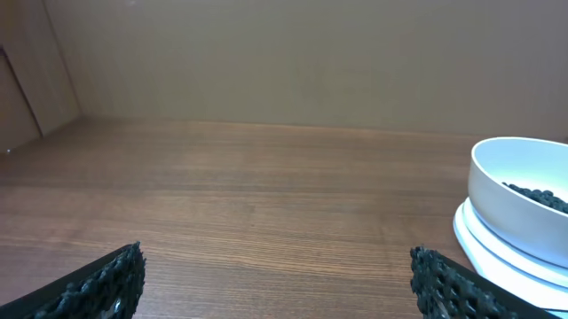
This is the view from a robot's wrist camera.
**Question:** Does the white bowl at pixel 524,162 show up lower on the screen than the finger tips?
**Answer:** No.

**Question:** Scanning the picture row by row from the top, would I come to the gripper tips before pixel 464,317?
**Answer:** Yes.

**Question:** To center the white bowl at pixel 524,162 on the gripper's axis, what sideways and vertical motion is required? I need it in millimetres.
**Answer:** Move 291 mm right and 83 mm down.

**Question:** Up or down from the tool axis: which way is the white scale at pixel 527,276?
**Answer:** It's down.

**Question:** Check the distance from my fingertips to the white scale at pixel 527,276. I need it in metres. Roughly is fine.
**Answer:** About 0.29 m straight-line.

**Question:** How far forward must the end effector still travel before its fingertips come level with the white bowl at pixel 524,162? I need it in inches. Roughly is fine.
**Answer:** Something like 9 in.

